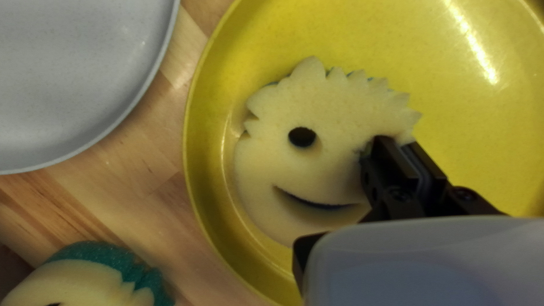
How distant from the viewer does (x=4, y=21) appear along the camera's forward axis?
0.168 meters

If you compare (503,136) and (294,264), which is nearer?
(294,264)

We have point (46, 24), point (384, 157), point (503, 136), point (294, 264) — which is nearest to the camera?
point (294, 264)

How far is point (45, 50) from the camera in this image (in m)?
0.173

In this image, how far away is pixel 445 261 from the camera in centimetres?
6.7

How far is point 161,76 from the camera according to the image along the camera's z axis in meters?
0.182

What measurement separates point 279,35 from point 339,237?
13.2cm

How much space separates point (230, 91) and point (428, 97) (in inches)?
4.72

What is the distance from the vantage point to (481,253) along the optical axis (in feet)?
0.226

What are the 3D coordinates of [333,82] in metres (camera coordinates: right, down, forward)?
(0.029, -0.036, 0.140)

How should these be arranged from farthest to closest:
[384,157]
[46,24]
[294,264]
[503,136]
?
[503,136]
[46,24]
[384,157]
[294,264]

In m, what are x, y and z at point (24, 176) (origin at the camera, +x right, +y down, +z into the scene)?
(-0.167, 0.011, 0.204)

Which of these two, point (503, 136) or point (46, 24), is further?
point (503, 136)

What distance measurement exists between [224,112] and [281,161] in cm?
5.3

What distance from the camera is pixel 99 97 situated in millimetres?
182

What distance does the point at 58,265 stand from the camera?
0.196 metres

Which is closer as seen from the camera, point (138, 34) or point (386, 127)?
point (386, 127)

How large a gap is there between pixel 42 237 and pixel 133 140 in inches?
4.21

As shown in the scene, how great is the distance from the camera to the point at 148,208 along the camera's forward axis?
212 mm

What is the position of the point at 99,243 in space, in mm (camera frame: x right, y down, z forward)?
(-124, 61, 218)

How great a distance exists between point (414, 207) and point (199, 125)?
121mm

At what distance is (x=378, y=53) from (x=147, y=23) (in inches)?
5.23

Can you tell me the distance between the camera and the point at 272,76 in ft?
0.587
